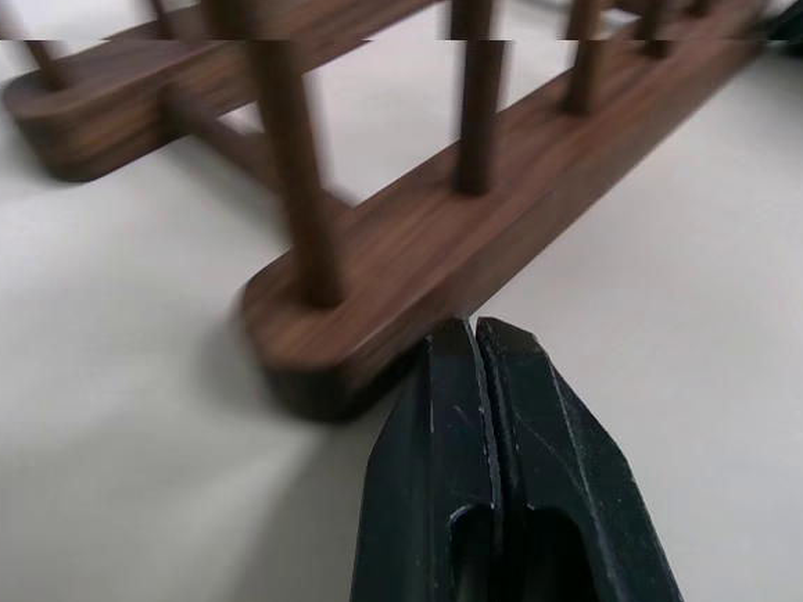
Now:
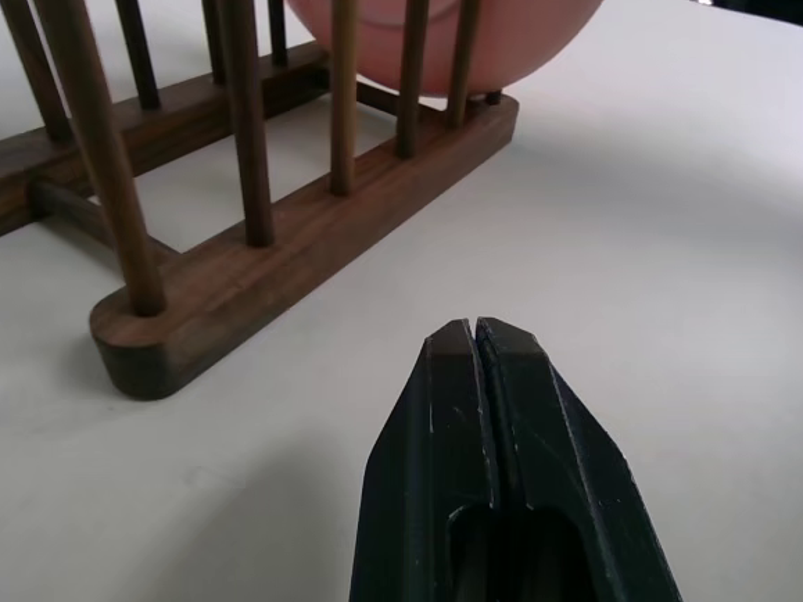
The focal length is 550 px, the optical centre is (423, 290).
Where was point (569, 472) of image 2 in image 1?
on the gripper
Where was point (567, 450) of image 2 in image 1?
on the gripper
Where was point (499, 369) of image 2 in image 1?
on the gripper
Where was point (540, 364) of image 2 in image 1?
on the gripper
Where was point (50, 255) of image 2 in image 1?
[183, 203]
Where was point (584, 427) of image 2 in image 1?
on the gripper
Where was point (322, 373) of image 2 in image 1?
hidden
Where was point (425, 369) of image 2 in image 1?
on the gripper
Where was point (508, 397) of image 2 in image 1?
on the gripper
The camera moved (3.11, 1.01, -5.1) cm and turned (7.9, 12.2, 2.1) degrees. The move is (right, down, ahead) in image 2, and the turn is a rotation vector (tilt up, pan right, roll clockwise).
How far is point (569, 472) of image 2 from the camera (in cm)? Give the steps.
Same point in image 1: it moves with the camera, so can't triangulate
Estimated depth ≈ 6.2 cm
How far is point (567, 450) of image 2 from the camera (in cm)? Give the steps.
Same point in image 1: it moves with the camera, so can't triangulate
Estimated depth ≈ 6.4 cm
